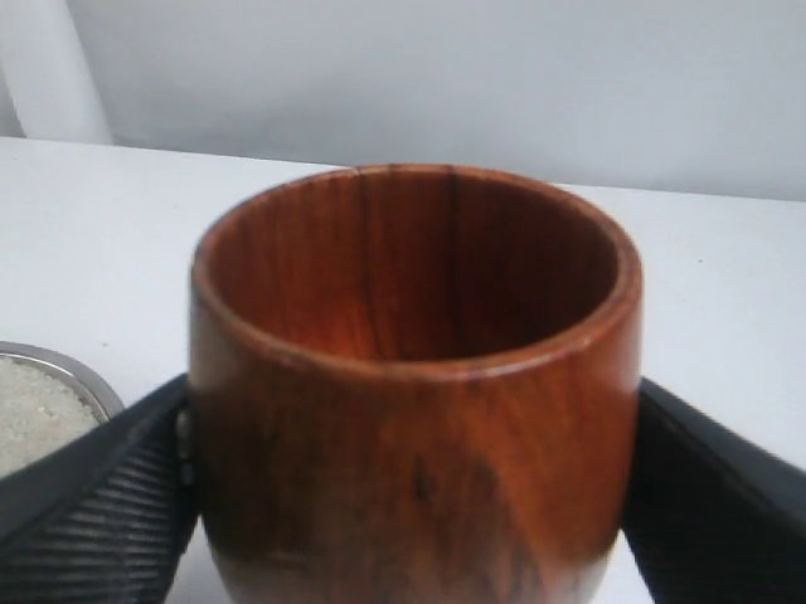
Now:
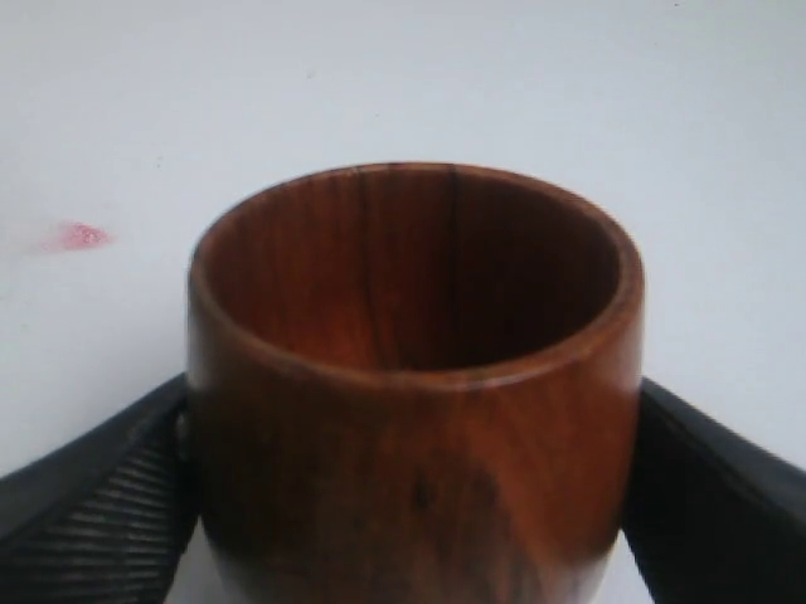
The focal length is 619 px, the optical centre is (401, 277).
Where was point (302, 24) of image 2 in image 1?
hidden
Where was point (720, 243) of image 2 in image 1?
hidden
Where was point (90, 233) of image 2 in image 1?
hidden
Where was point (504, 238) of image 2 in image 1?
moved
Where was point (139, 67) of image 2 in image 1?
hidden
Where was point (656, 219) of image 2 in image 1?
hidden
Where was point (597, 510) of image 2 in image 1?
on the gripper
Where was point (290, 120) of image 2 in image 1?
hidden
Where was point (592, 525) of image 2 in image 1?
on the gripper
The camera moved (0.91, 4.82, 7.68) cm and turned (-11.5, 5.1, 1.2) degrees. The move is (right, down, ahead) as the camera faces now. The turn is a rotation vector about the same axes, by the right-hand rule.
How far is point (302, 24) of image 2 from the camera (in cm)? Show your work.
Match in image 1: hidden, so can't triangulate
Depth: about 30.3 cm
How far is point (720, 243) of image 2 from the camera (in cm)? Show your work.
Match in image 1: hidden, so can't triangulate
Depth: about 20.9 cm
